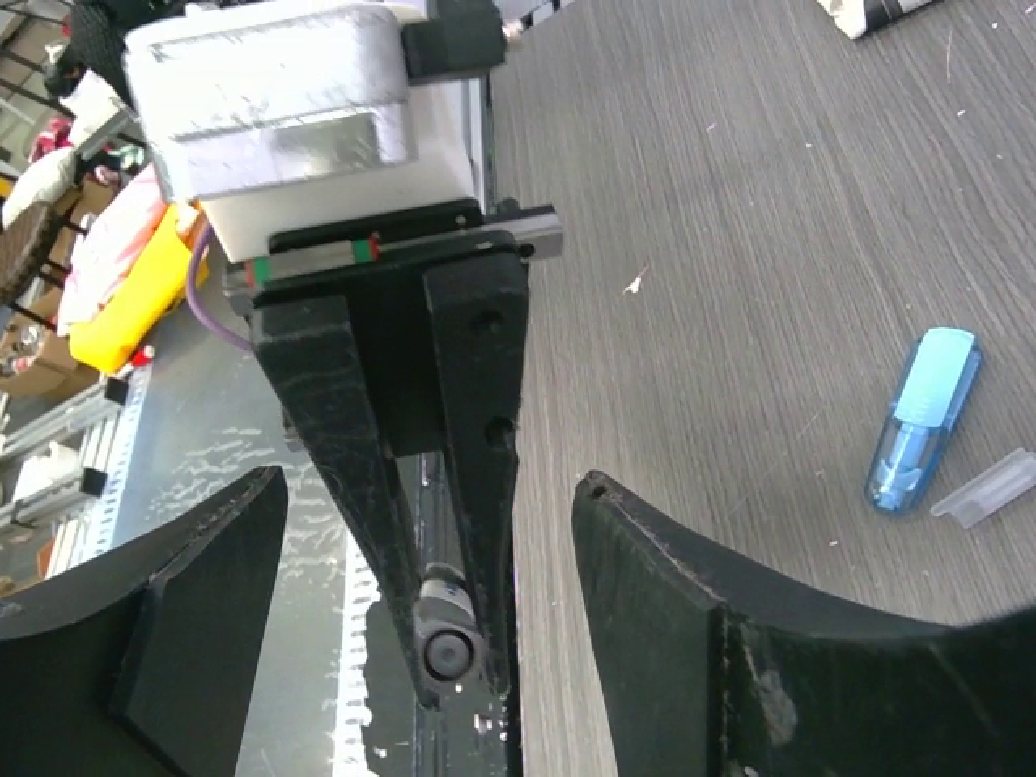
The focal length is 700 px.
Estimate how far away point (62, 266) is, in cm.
220.0
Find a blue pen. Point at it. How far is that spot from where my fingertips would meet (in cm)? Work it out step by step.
Where the fingertips would meet: pixel (423, 482), depth ~ 14.9 cm
Blue pen: pixel (929, 395), depth ~ 30.9 cm
Forward = object depth - fingertip depth = 30.9 - 14.9 = 16.0 cm
Right of the fingertips ~ 22.2 cm
Down from the fingertips ~ -1.9 cm
Total distance = sqrt(forward**2 + right**2 + down**2) = sqrt(16.0**2 + 22.2**2 + (-1.9)**2) = 27.4 cm
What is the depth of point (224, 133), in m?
0.104
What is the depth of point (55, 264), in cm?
217.9
